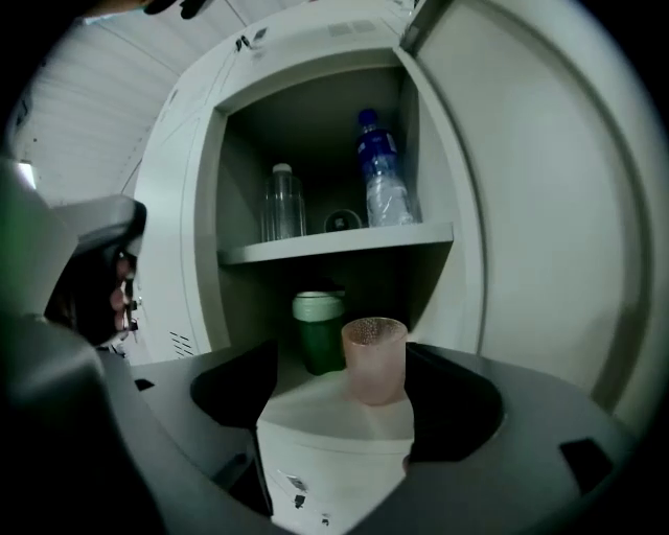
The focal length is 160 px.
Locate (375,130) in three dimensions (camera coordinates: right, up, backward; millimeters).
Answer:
(61, 208, -192)

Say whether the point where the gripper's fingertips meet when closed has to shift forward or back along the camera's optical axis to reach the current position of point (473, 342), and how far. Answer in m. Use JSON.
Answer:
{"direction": "back", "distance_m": 0.022}

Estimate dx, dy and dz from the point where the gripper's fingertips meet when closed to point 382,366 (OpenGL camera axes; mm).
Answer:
(62, -64, -57)

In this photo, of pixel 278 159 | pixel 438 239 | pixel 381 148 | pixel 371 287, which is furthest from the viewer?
pixel 371 287

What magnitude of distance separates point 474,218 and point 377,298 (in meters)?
0.404

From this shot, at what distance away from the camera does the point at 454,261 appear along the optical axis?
141mm

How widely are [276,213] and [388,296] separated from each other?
0.374 meters

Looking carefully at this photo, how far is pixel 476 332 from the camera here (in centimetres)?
8.3

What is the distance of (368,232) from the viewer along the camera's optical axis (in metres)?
0.152

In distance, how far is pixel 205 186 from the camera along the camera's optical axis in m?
0.142

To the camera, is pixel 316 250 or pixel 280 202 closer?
pixel 316 250

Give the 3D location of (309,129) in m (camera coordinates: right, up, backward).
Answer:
(-0.046, 0.248, -0.228)

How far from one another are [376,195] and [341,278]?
0.304 meters

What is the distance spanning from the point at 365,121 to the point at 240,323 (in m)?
0.374

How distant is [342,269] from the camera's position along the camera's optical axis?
479 millimetres

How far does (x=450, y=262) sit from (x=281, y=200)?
0.285m

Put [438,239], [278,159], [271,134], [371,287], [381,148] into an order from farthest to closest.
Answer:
[371,287] > [278,159] > [271,134] > [381,148] > [438,239]

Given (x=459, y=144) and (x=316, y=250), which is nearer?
(x=459, y=144)

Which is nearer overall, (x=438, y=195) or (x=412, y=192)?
(x=438, y=195)

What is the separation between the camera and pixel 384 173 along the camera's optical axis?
0.205m

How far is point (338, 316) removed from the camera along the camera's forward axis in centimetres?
22.4

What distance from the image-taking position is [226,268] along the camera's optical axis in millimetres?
199

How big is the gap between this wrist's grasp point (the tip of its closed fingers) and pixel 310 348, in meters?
0.142

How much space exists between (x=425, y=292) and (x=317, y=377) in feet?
0.722

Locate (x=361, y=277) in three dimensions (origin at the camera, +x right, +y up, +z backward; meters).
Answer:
(0.078, -0.032, -0.469)

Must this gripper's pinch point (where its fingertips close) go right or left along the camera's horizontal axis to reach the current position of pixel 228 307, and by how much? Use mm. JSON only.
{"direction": "left", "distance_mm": 145}

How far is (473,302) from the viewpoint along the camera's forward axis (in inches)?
3.33
